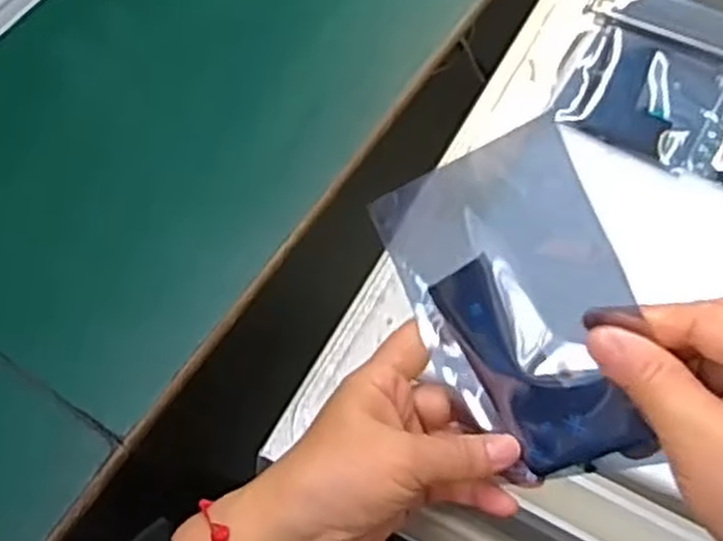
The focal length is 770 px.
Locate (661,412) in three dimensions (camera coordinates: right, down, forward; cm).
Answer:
(10.5, 5.3, 30.6)

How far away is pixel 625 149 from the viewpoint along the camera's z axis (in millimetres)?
591

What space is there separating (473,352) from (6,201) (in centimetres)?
33.0

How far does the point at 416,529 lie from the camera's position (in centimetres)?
46.1

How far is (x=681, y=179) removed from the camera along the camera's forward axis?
1.897ft

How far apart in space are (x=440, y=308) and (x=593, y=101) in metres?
0.292

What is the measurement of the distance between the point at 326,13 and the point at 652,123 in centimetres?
25.0

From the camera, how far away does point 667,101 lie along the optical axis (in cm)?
62.4

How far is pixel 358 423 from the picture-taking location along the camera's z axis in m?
0.346

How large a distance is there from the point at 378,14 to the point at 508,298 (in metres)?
0.355

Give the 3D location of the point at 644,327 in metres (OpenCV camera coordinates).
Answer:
(0.105, 0.024, 0.327)

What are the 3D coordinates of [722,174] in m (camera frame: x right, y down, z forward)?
(0.228, -0.059, 0.579)

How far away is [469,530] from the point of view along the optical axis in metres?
0.463

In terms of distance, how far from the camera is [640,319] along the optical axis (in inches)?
12.95

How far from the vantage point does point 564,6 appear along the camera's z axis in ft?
2.293

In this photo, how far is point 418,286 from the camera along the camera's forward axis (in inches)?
14.87

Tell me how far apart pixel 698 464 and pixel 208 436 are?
306 mm
